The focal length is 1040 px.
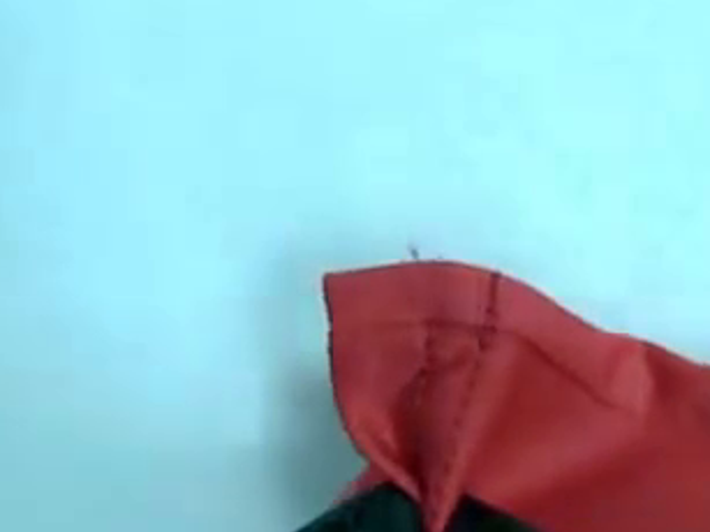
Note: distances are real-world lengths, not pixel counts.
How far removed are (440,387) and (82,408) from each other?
0.189 feet

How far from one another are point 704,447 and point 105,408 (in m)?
0.088

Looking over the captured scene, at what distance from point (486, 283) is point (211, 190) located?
47 millimetres

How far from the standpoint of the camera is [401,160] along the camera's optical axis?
158mm

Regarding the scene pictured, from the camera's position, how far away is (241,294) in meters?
0.159

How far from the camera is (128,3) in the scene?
16.7 centimetres

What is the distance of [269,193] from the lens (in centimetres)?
16.1

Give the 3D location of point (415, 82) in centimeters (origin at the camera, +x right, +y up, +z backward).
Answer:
(0.9, 2.7, -15.8)

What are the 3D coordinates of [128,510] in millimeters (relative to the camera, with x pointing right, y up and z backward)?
(-33, -36, -156)

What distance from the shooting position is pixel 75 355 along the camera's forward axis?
16.3 cm

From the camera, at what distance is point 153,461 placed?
15.7 centimetres

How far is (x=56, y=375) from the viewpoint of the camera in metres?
0.163

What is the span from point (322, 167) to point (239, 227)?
0.61 inches

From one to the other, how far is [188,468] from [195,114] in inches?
2.08

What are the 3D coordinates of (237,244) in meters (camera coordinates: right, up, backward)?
(-0.017, 0.003, -0.161)

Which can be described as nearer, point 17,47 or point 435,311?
point 435,311

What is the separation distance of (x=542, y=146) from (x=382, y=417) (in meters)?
0.048

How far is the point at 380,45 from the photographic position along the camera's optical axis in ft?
0.522

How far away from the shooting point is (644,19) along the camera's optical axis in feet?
0.505

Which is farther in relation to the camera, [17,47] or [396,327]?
[17,47]
